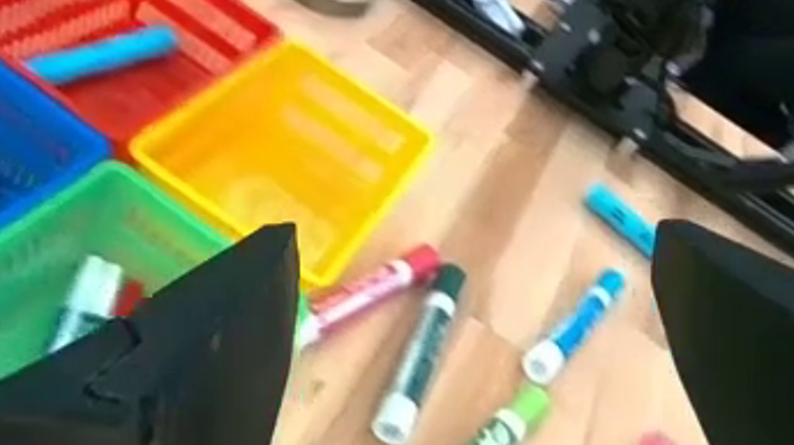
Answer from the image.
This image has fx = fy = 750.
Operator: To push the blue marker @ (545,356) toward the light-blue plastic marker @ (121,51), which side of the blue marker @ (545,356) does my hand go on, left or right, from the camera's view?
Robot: right
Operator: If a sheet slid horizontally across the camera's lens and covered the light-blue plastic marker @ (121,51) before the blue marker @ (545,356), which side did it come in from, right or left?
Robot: left
